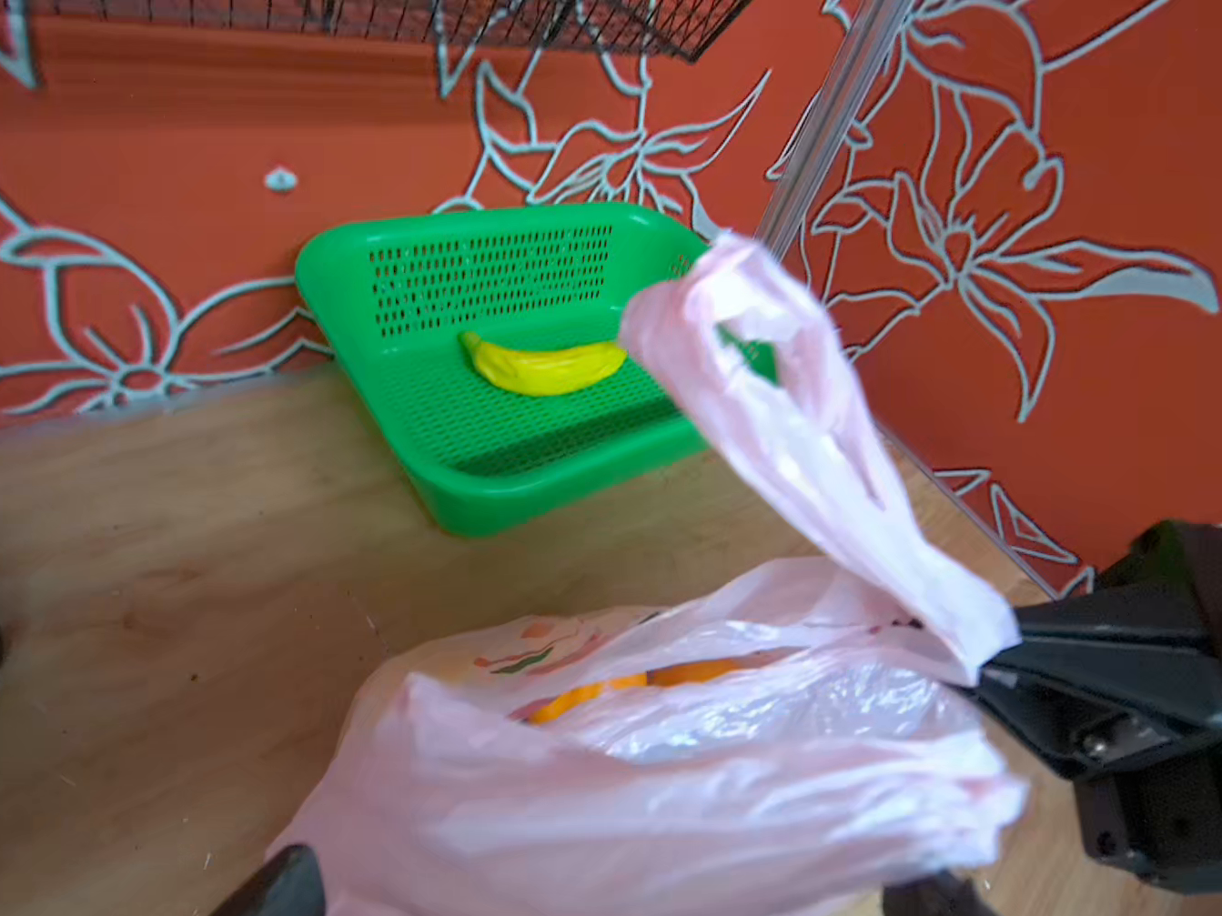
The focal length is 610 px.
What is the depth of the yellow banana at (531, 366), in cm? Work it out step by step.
True span ~ 13.1 cm
Opposite edges: (472, 362), (615, 372)
Span in pixels = sqrt((615 - 472)**2 + (372 - 362)**2) = 143 px
Distance from the camera = focal length * true span / span in pixels = 610 * 13.1 / 143 = 55.9 cm
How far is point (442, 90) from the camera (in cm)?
44.4
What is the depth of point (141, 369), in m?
0.454
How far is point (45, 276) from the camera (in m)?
0.382
